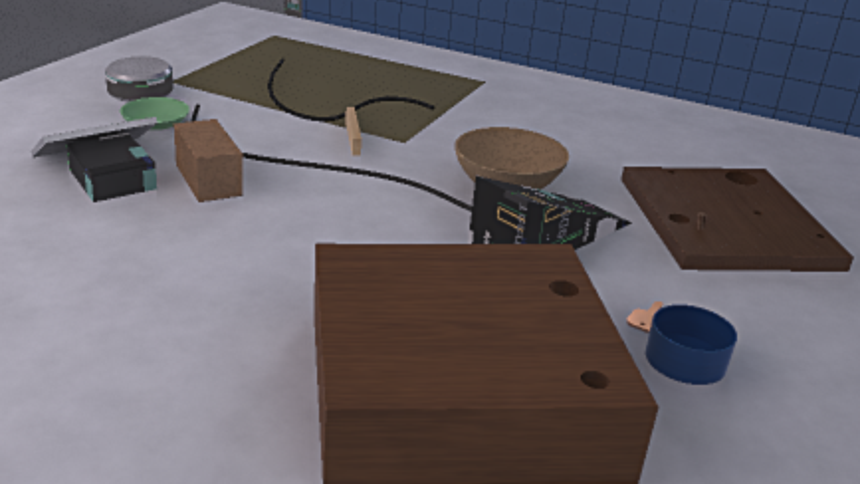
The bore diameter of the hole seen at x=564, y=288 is 0.02m.
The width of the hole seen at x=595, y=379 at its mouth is 0.02m.
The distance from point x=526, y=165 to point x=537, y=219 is 0.21m.
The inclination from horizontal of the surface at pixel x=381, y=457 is 90°.
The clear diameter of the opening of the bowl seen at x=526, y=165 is 0.12m.
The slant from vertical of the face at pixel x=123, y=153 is 90°.
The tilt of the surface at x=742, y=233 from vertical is 90°.
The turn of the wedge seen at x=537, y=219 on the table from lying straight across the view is 44°.
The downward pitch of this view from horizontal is 30°.
